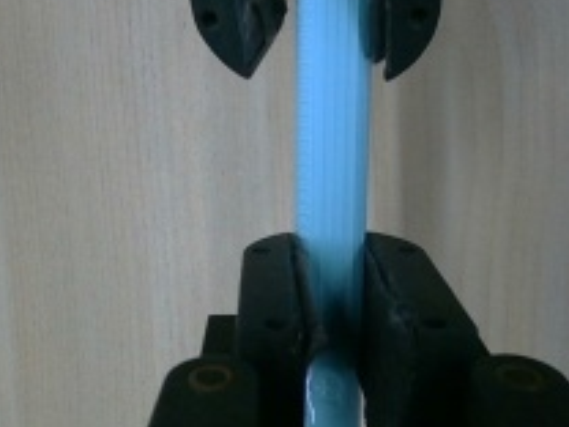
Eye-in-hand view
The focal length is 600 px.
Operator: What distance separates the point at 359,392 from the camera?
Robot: 9.4cm.
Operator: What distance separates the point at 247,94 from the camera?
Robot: 16.3cm.
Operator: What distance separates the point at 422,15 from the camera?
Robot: 8.2cm.
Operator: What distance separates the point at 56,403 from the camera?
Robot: 17.7cm.
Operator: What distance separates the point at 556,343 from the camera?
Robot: 15.4cm.
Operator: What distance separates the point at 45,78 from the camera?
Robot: 17.1cm.
